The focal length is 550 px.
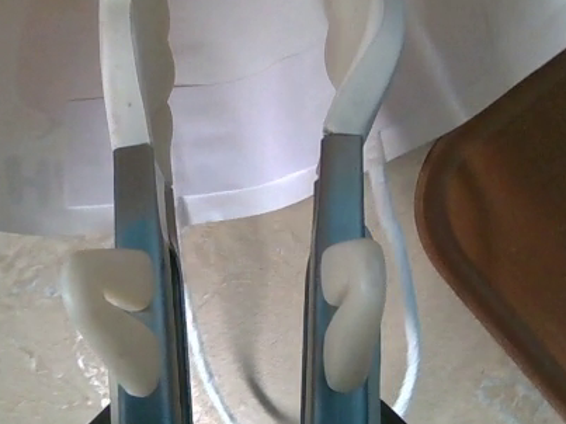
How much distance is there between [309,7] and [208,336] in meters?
0.128

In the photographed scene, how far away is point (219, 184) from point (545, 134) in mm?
112

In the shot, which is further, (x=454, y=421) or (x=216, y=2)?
(x=216, y=2)

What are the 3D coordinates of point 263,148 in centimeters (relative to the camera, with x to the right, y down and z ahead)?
(-0.8, -2.4, 20.8)

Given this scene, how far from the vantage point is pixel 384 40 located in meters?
0.092

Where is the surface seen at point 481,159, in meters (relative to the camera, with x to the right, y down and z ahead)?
(0.065, -0.017, 0.189)

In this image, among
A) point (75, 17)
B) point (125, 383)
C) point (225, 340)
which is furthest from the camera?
point (75, 17)

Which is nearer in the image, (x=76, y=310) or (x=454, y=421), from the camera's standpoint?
(x=76, y=310)

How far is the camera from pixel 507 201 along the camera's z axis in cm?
18.6

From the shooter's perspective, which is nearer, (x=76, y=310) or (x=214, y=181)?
(x=76, y=310)

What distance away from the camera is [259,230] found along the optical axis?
0.208m

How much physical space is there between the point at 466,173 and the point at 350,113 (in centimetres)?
11.4

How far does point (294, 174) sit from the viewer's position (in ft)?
0.665

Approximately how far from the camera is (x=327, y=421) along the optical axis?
7.2 centimetres

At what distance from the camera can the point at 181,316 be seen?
0.269 feet

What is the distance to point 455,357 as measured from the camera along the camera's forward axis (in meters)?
0.187

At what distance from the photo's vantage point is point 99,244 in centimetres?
22.5

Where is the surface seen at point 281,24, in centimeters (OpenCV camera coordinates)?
(-0.1, -6.9, 20.6)

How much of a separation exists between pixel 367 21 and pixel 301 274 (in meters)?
0.122

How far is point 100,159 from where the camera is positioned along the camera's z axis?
22.7 centimetres

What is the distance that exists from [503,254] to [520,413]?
5.2 cm

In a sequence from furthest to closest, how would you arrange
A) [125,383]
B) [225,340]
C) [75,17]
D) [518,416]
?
[75,17]
[225,340]
[518,416]
[125,383]

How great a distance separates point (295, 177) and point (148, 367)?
135 mm
